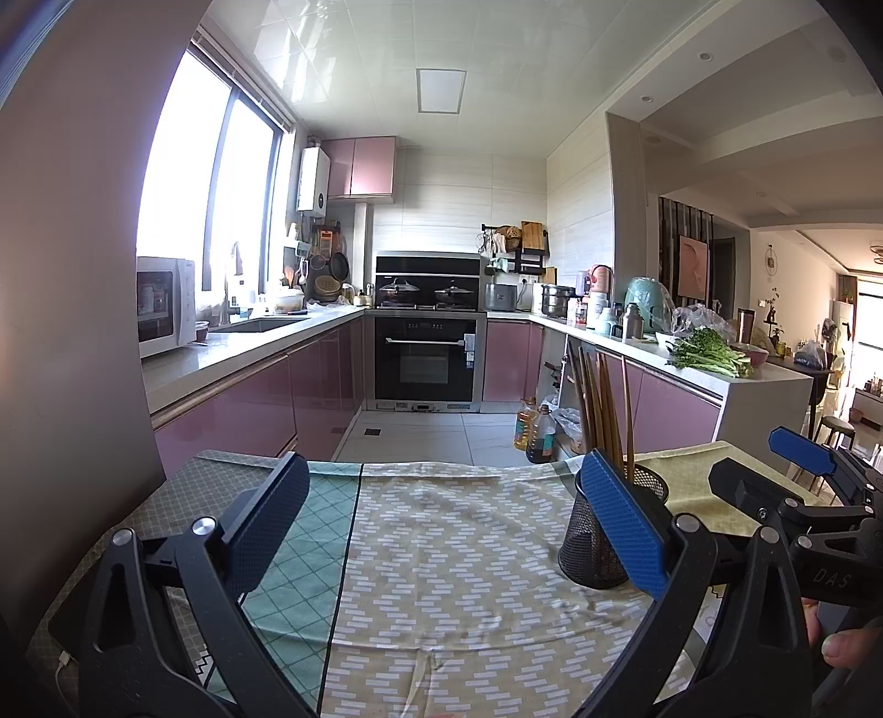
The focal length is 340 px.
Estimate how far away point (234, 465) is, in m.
0.413
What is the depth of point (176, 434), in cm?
49.0
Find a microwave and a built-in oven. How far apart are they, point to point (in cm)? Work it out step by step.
Microwave: pixel (164, 280), depth ≈ 63.2 cm
Built-in oven: pixel (424, 357), depth ≈ 257.5 cm
Gap in the image plane ≈ 60.1 cm
Depth gap = 257.5 - 63.2 = 194.3 cm
Total distance = √(gap in the image plane² + depth gap²) = √(60.1² + 194.3²) = 203.4 cm
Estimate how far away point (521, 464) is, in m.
1.918
